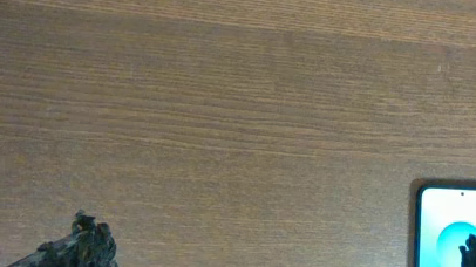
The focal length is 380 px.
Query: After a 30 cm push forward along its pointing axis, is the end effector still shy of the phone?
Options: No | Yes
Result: No
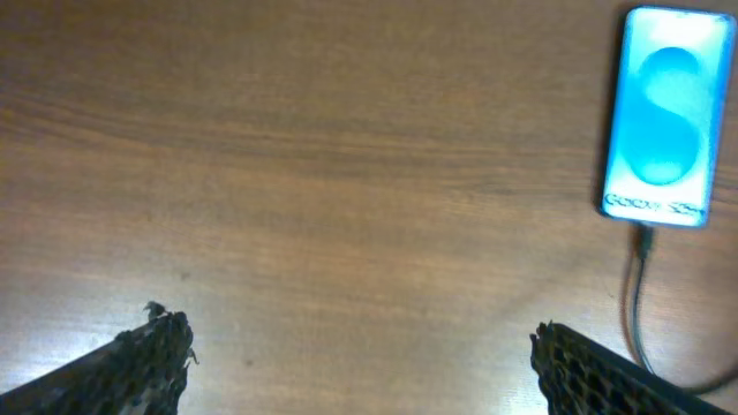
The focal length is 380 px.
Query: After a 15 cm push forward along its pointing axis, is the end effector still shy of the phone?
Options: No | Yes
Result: Yes
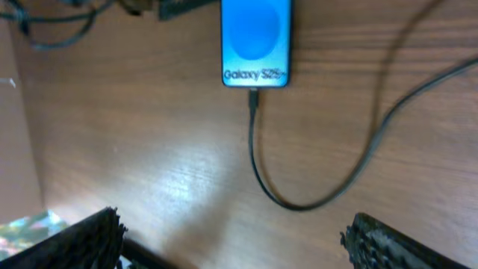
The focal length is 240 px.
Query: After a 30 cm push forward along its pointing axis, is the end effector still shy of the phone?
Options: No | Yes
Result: No
